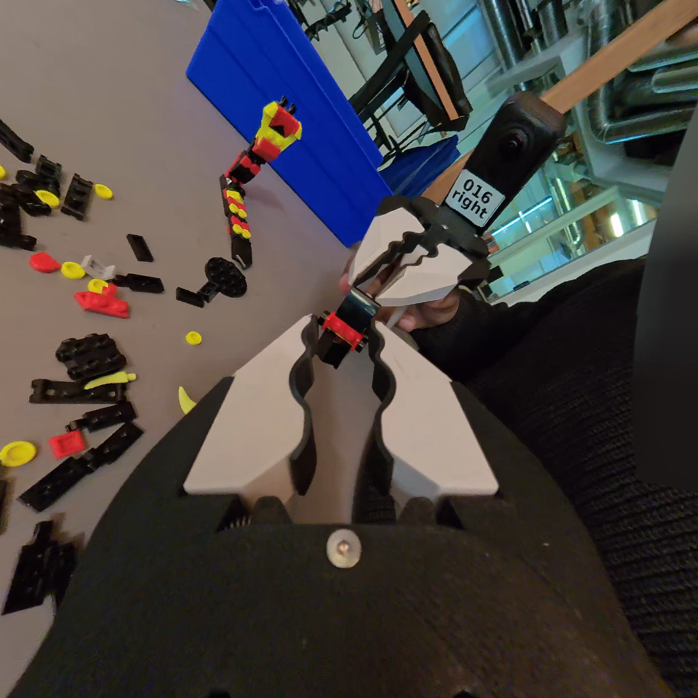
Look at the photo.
<question>Please tell me the depth of the point at (497, 417) as seen from the camera. [mm]</question>
<answer>234 mm</answer>
<question>Please tell me the depth of the point at (201, 291) as seen from the camera. [mm]</question>
<answer>189 mm</answer>
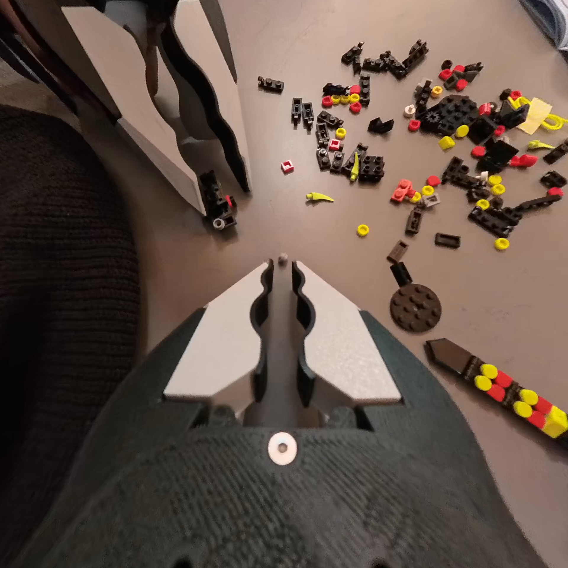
<question>Please tell me the depth of the point at (162, 367) as seen from the camera. [mm]</question>
<answer>71 mm</answer>
<question>Please tell me the depth of the point at (306, 154) as seen from the camera. [mm]</question>
<answer>191 mm</answer>
